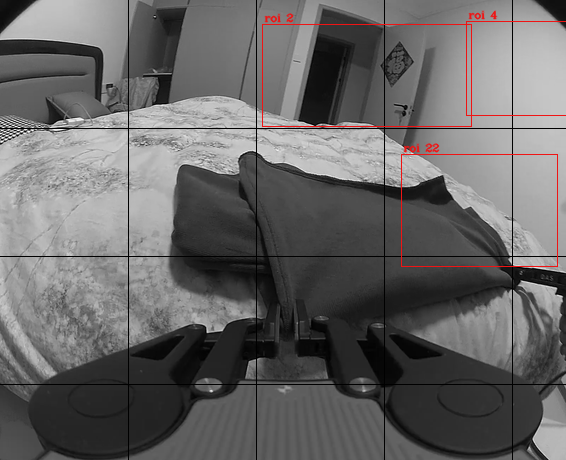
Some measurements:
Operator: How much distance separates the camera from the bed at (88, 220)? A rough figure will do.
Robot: About 20 centimetres
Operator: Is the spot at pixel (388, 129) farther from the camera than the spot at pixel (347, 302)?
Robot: Yep
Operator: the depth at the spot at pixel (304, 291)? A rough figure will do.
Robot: About 17 centimetres
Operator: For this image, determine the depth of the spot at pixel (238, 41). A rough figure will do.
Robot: About 221 centimetres
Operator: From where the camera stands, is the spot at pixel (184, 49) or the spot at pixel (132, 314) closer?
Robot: The spot at pixel (132, 314)
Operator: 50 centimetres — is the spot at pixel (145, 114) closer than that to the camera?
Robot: Nope
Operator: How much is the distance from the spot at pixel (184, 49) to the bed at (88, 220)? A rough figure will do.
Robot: About 306 centimetres
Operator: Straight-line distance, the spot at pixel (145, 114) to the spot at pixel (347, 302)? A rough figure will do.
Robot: About 121 centimetres
